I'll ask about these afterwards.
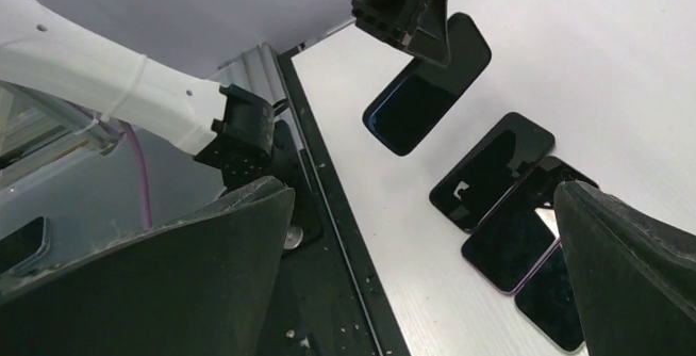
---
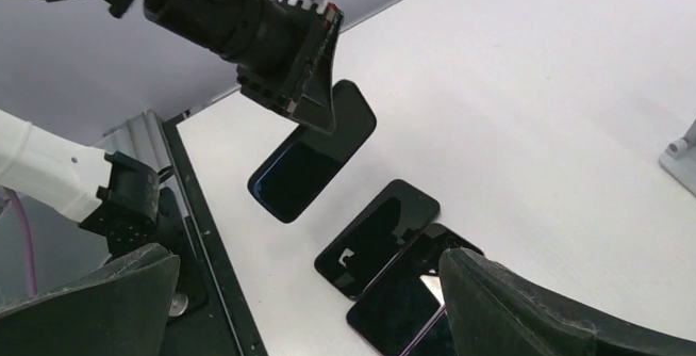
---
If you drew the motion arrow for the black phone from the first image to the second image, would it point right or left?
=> left
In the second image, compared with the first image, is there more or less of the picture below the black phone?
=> less
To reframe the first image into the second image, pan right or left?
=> right
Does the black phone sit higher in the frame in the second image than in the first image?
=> no
